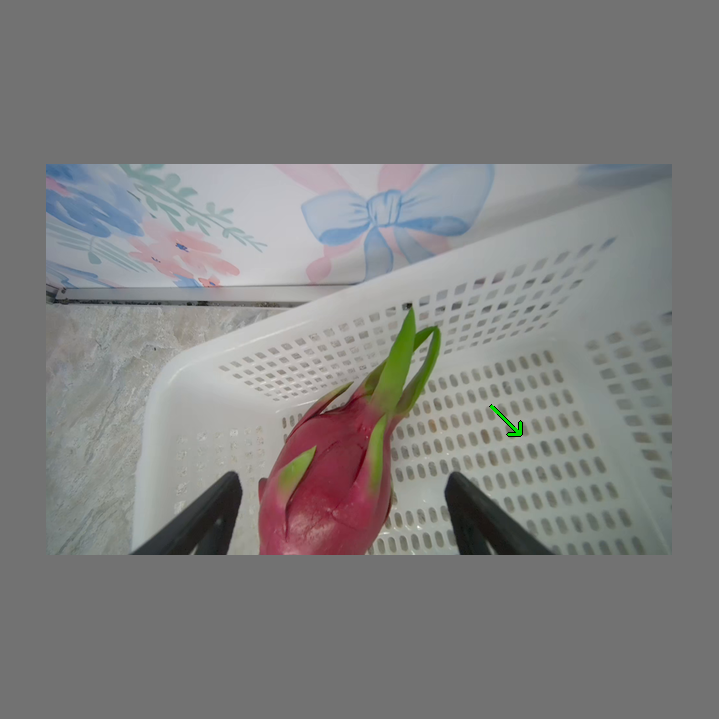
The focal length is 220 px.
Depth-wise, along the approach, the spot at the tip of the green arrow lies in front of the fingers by 0.073 m.
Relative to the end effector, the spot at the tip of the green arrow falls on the right.
